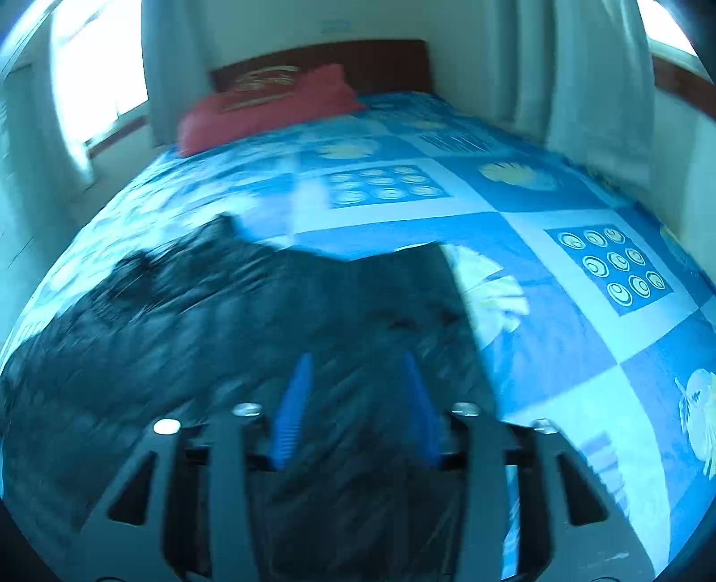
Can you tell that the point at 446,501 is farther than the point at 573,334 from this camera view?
No

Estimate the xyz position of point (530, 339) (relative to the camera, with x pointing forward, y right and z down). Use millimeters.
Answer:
(176, 129, 38)

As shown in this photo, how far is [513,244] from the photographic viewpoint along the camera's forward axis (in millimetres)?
255

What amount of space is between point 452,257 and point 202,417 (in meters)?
0.246

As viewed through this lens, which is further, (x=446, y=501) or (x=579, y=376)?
(x=579, y=376)

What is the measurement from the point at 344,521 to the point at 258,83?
4.197 ft

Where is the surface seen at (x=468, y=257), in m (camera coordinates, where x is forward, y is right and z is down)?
(0.247, 0.105, -0.030)

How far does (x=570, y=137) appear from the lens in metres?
0.302

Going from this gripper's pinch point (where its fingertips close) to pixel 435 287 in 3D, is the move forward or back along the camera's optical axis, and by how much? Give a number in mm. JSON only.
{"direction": "forward", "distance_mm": 68}

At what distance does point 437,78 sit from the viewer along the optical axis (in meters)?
1.070

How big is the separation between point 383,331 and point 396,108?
42.67 inches

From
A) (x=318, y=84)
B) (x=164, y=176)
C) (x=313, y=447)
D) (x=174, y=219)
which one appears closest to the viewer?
(x=313, y=447)

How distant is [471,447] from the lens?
59 millimetres

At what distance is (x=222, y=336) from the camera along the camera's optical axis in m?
0.189

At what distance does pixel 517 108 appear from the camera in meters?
0.446

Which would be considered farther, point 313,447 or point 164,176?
point 164,176

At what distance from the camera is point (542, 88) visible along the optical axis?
34.6 centimetres

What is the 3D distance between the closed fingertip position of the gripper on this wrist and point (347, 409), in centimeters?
3.6

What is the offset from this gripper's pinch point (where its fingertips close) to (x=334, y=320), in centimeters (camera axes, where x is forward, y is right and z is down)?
(6.3, -1.8, -1.4)

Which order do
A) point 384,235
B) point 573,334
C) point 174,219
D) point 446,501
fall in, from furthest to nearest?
point 174,219 → point 384,235 → point 573,334 → point 446,501

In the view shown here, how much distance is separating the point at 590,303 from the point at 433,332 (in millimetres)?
166

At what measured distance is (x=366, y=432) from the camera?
13.4 centimetres

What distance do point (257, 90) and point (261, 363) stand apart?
3.758 ft

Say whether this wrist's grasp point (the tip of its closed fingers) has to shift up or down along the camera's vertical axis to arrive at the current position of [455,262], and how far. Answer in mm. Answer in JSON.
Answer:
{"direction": "up", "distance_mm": 62}

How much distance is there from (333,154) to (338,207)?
0.252m

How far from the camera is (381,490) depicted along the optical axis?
0.359ft

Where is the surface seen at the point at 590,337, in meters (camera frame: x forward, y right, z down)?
(0.163, 0.191, 0.039)
